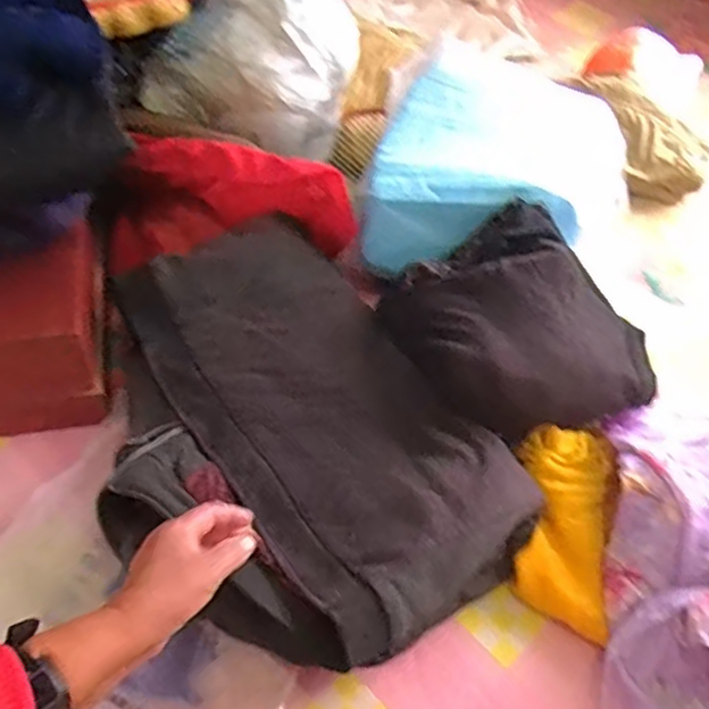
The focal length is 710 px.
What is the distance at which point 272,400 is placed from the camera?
76.4 cm

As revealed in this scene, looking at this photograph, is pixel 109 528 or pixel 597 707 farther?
pixel 109 528

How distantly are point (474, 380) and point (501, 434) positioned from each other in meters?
0.080

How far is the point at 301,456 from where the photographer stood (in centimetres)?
72.4

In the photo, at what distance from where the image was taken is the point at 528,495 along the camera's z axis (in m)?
0.696

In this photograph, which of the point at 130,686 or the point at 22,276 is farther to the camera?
the point at 22,276

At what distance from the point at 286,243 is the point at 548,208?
0.325 meters

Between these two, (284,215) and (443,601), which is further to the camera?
(284,215)

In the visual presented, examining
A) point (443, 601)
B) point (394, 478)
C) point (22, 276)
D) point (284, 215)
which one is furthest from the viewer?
point (284, 215)

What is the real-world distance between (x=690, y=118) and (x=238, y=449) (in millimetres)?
978

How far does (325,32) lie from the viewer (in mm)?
917

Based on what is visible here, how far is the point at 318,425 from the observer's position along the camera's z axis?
75.3 cm

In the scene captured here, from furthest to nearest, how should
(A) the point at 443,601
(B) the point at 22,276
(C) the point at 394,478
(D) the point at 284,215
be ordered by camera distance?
(D) the point at 284,215 > (B) the point at 22,276 > (C) the point at 394,478 > (A) the point at 443,601

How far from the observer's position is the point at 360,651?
1.908ft

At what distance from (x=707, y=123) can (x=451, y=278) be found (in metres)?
0.723

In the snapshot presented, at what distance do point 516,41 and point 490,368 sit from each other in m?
1.025

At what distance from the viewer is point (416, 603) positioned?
61.4 cm

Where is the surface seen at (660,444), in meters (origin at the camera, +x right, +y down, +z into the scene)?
(0.314, 0.092, 0.723)

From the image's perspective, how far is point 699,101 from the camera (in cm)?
122.0

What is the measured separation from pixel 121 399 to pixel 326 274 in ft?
0.922

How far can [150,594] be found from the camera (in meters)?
0.483

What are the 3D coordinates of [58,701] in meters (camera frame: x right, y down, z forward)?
(-0.180, 0.211, 0.428)

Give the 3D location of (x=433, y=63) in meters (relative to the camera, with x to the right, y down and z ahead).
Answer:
(0.101, -0.373, 0.902)
